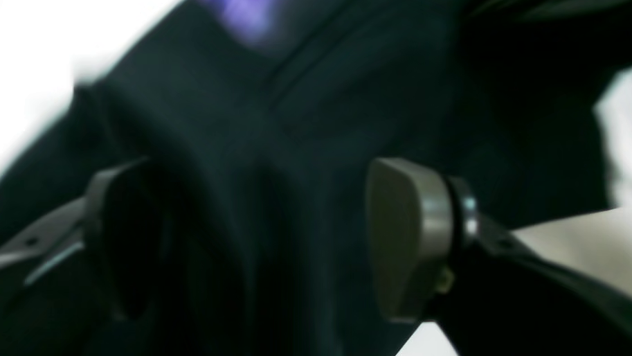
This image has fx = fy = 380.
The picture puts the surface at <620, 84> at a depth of 27.1 cm.
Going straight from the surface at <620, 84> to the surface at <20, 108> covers 35.3 cm.
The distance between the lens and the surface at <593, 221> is 24.9 cm.
